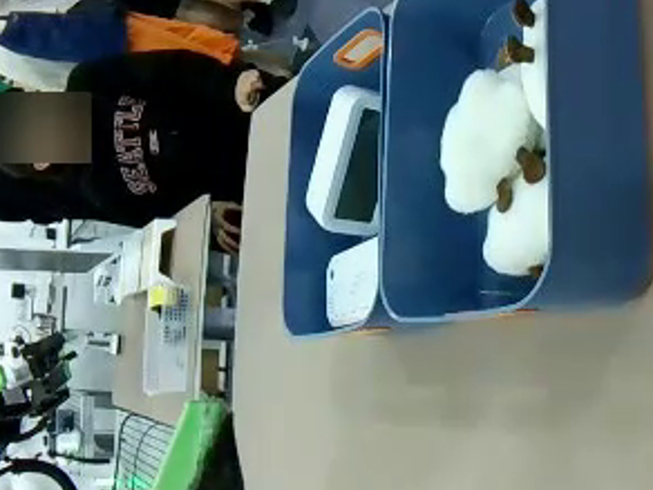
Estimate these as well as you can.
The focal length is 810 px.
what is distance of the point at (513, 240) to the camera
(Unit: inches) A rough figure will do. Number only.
21
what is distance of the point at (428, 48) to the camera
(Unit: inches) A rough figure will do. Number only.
25
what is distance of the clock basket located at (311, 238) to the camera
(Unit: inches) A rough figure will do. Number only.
32
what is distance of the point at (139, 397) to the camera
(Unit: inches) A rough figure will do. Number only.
92
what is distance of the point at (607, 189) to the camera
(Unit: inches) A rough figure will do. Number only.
18
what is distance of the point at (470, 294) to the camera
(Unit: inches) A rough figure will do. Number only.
25
